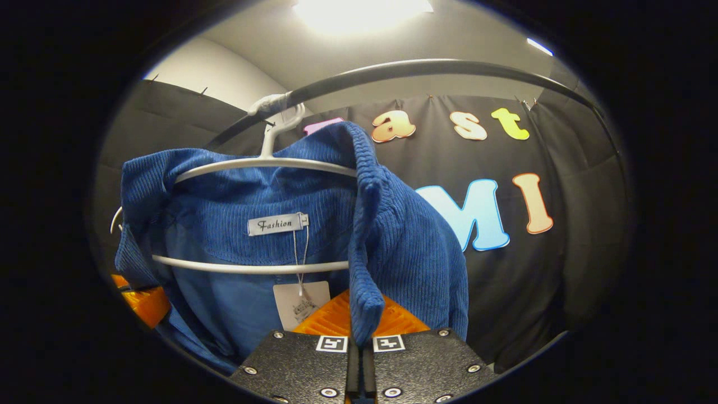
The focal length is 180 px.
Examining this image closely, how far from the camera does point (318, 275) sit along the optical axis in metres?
0.14

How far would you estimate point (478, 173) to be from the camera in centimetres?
62.5

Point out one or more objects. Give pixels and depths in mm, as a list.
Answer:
- paper tag (300, 303): 124 mm

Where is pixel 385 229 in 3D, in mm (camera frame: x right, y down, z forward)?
(18, 19, 129)

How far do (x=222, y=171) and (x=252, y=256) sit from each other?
0.291 feet

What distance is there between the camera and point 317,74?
1.58 meters

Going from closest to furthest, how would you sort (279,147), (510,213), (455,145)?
(510,213), (455,145), (279,147)

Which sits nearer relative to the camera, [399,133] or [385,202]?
[385,202]

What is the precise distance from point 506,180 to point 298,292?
2.717ft

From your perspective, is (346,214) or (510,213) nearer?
(346,214)

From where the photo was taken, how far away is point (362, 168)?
0.303 feet

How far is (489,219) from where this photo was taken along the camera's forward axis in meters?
0.56

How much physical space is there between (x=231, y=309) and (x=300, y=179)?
157mm

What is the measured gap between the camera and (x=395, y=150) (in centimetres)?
79.1

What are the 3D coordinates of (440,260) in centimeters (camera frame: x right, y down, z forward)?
(7.2, 5.5, 14.4)

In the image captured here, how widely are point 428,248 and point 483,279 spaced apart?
60.4cm

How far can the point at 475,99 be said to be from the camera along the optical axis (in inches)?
29.85

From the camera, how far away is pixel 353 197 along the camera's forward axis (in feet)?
0.52
